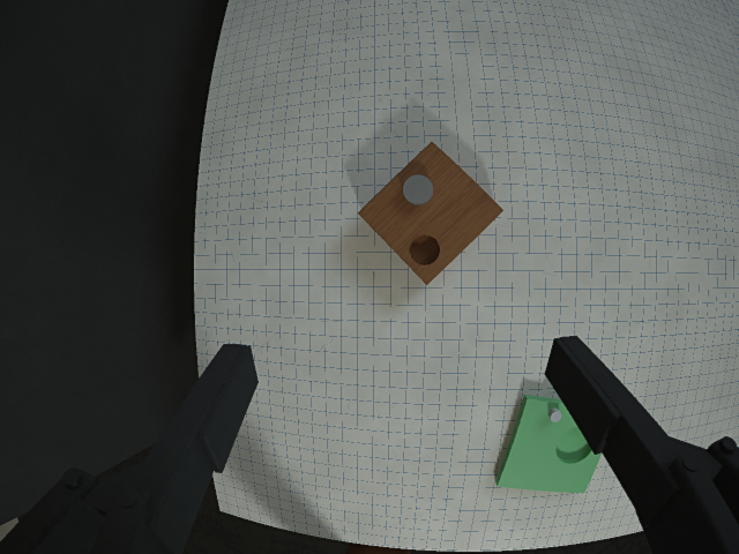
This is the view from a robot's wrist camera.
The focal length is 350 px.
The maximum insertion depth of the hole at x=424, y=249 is 1.1 centimeters.
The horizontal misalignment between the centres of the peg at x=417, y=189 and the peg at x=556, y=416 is 24.1 centimeters.
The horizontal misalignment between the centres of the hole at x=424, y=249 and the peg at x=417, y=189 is 5.0 centimeters.
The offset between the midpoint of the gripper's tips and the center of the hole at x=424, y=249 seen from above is 4.5 centimeters.
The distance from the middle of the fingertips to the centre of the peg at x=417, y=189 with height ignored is 9.5 centimeters.
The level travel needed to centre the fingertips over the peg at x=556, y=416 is 16.4 centimeters.
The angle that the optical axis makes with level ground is 79 degrees.
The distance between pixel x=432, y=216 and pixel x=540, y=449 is 24.8 centimeters.
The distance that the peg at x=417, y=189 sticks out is 0.8 centimeters.
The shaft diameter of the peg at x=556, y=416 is 1.1 centimeters.
